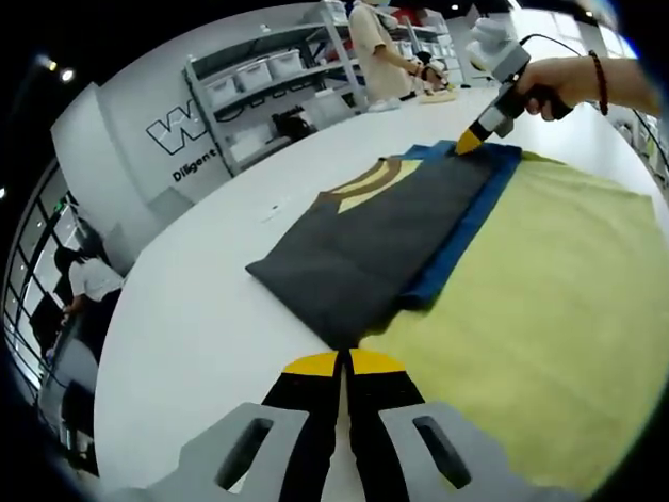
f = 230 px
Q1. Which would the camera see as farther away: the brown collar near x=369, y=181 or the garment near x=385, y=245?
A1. the brown collar

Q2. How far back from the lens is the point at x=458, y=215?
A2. approx. 172 millimetres

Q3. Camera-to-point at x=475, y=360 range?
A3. approx. 91 millimetres

